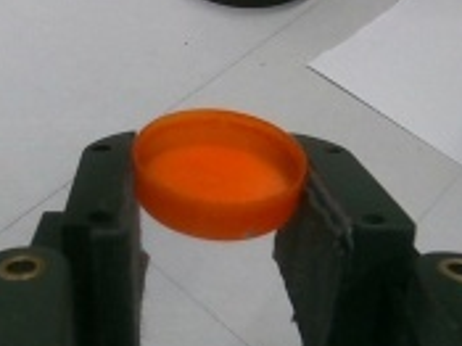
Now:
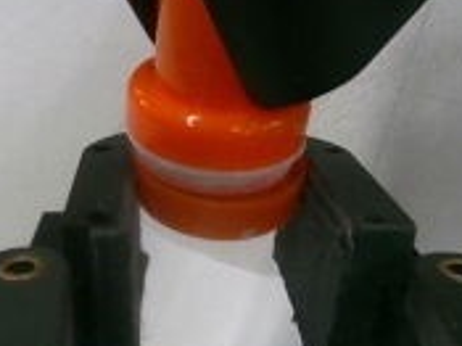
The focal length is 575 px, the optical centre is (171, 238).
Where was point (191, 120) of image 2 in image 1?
moved
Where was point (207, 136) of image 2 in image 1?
moved
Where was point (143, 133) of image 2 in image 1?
moved
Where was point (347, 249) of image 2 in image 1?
on the gripper
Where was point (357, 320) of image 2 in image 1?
on the gripper
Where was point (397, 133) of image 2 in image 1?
out of view
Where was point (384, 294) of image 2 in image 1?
on the gripper
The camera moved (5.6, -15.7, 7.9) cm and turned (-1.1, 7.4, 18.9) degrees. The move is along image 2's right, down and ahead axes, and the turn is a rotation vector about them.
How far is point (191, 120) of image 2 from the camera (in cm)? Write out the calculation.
Match in image 1: it moved, so can't triangulate
Estimated depth ≈ 9.1 cm
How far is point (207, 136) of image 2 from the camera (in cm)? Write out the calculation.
Match in image 1: it moved, so can't triangulate
Estimated depth ≈ 9.0 cm
